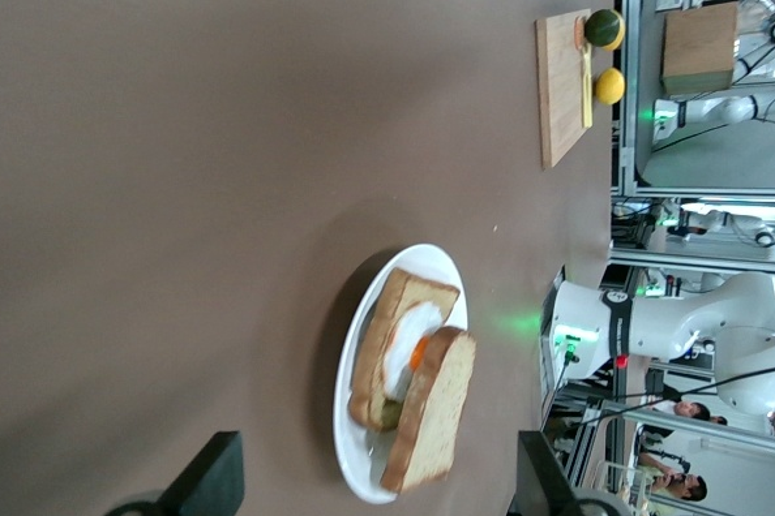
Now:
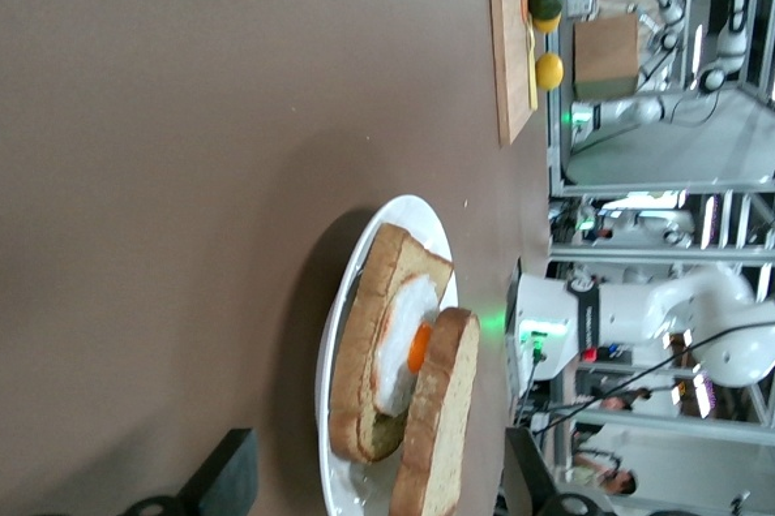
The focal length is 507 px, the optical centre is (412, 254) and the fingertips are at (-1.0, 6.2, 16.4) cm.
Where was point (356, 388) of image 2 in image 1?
[368, 380]
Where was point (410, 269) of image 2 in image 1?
[414, 298]
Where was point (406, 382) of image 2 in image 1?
[408, 378]
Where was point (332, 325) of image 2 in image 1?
[352, 337]
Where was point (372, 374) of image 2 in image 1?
[381, 372]
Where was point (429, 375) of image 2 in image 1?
[421, 376]
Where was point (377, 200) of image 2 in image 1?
[401, 242]
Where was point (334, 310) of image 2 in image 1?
[353, 328]
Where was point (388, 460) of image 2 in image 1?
[394, 431]
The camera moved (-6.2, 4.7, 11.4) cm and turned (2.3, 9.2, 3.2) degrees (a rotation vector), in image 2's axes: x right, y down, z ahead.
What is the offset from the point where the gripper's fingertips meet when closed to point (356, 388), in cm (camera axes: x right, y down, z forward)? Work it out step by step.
Same point in image 1: (368, 380)
Lens distortion: small
Corrected for the turn = (368, 380) rotated by (-2.3, -9.2, -3.2) degrees = (291, 410)
Parallax in x = 291 - 356 = -65 px
Pixels from centre = 291 - 412 = -121 px
Depth = (focal length × move right - pixels from centre × move ahead) / parallax = (507 × (-6.2) - (-121) × 11.4) / (-65) = (-3143.4 - (-1379.4)) / (-65) = -1764 / (-65) = 27.1 cm
Right of the camera = (x - centre x) × depth / focal length = (356 - 412) × 27.1 / 507 = -3.0 cm
Down from the camera = (y - centre y) × depth / focal length = (388 - 254) × 27.1 / 507 = 7.2 cm
Offset = (right, down, depth) - fingertips = (-3.0, 7.2, 27.1) - (-1.0, 6.2, 16.4) = (-2.0, 1.0, 10.7) cm
Between the fingers? no
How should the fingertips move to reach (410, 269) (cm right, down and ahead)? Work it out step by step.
Same point in image 1: (414, 298)
Lens distortion: small
Corrected for the turn = (414, 298) rotated by (-2.3, -9.2, -3.2) degrees = (335, 321)
Parallax in x = 335 - 410 = -75 px
Pixels from centre = 335 - 412 = -77 px
Depth = (focal length × move right - pixels from centre × move ahead) / parallax = (507 × (-6.2) - (-77) × 11.4) / (-75) = (-3143.4 - (-877.8)) / (-75) = -2265.6 / (-75) = 30.2 cm
Right of the camera = (x - centre x) × depth / focal length = (410 - 412) × 30.2 / 507 = -0.1 cm
Down from the camera = (y - centre y) × depth / focal length = (269 - 254) × 30.2 / 507 = 0.9 cm
Offset = (right, down, depth) - fingertips = (-0.1, 0.9, 30.2) - (-1.0, 6.2, 16.4) = (0.9, -5.3, 13.8) cm
Between the fingers? no
